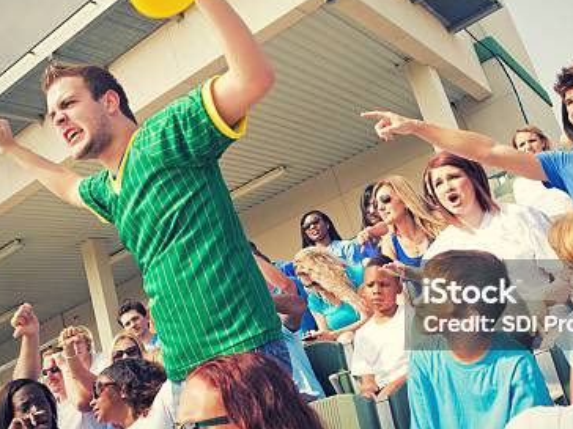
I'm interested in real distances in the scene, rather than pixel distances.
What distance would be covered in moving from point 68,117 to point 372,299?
1.79 m

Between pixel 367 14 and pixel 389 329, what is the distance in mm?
4713

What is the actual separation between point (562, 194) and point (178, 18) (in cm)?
530

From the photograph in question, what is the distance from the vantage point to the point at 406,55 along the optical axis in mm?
7823

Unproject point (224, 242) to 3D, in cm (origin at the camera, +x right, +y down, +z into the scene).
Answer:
(-16, 7, 157)

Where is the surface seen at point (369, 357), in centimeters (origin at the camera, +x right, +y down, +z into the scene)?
(40, 69, 295)

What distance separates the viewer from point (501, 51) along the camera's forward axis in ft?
32.9

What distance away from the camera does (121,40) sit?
7103mm

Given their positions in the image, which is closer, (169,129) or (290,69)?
(169,129)

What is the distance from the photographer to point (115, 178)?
1.77 metres

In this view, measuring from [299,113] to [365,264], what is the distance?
6006 millimetres

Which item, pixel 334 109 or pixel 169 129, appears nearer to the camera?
pixel 169 129

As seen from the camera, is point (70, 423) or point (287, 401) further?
point (70, 423)

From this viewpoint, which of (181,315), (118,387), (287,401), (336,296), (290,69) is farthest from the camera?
(290,69)

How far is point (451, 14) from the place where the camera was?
8.32m

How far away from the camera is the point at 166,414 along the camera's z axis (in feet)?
6.49

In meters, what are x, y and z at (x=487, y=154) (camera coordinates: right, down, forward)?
(0.71, -0.21, 2.11)

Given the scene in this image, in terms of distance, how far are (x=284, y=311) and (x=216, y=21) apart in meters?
2.40

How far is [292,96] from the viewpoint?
857 centimetres

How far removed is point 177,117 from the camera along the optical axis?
1566mm

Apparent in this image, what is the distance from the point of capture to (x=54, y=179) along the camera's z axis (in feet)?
7.05

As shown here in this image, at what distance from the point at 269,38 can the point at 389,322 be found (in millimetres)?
4601

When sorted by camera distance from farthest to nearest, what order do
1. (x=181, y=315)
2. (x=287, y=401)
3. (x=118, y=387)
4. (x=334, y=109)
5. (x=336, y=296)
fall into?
1. (x=334, y=109)
2. (x=336, y=296)
3. (x=118, y=387)
4. (x=181, y=315)
5. (x=287, y=401)
